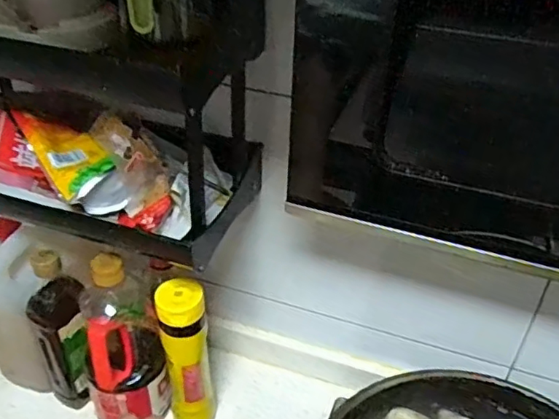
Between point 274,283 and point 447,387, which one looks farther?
point 274,283

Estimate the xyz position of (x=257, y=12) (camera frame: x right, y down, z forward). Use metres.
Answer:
(-0.020, -0.182, 0.537)

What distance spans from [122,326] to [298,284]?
0.239 metres

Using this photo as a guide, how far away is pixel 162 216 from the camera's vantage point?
1.799 ft

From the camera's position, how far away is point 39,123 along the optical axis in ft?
1.979

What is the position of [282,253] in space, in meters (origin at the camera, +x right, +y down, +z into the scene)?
(0.004, 0.057, 0.746)

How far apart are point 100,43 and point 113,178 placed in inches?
4.77

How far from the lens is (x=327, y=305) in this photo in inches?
31.14

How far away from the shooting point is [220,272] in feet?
2.454

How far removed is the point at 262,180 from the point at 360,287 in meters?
0.214

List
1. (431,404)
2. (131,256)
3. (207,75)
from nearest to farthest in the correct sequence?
(207,75)
(431,404)
(131,256)

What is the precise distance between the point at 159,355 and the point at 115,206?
0.749ft

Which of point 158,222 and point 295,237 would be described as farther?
point 295,237

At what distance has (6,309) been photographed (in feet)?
2.391

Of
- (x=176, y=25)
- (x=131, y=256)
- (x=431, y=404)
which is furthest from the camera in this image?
(x=131, y=256)

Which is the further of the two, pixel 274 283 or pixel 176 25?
pixel 274 283

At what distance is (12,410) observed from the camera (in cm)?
81.8

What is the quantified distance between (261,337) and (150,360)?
16.7 cm

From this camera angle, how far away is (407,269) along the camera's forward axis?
0.755m

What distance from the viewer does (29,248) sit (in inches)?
27.83

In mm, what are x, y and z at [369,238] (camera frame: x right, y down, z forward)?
(114, 37, 739)

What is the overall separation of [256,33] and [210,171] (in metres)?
0.150

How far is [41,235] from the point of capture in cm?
71.9
